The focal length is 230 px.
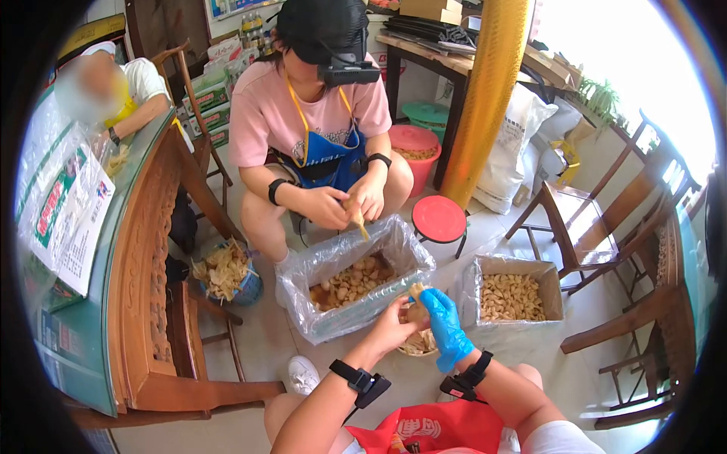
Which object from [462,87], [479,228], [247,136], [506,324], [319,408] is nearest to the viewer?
[319,408]

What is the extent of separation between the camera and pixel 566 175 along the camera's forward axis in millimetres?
1008

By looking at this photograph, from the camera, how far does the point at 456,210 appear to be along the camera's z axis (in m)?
0.89

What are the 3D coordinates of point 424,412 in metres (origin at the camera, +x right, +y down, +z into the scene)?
(0.142, 0.477, 0.437)

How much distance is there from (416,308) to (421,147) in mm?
849

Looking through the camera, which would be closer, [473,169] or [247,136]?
[247,136]

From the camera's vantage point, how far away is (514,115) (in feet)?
2.51

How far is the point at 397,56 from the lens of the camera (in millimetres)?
1077

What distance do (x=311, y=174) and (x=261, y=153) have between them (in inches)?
10.10

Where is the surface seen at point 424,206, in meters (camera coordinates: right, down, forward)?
(0.219, -0.074, 0.908)

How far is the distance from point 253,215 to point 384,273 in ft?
1.80

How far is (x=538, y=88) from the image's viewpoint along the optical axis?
0.74m

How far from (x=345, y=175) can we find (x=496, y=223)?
0.84 metres

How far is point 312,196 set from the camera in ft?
1.67

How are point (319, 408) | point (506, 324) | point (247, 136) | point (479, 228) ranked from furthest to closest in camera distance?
point (479, 228)
point (506, 324)
point (247, 136)
point (319, 408)

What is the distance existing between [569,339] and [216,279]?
152.4 centimetres

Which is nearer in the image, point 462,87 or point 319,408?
point 319,408

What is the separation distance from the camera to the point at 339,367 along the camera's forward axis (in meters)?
0.30

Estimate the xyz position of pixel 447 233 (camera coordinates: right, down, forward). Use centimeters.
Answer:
(29.6, 3.0, 84.7)

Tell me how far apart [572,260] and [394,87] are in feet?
4.27

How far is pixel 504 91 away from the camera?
1.890 feet

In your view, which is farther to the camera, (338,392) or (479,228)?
(479,228)

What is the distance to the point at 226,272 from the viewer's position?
0.71 m
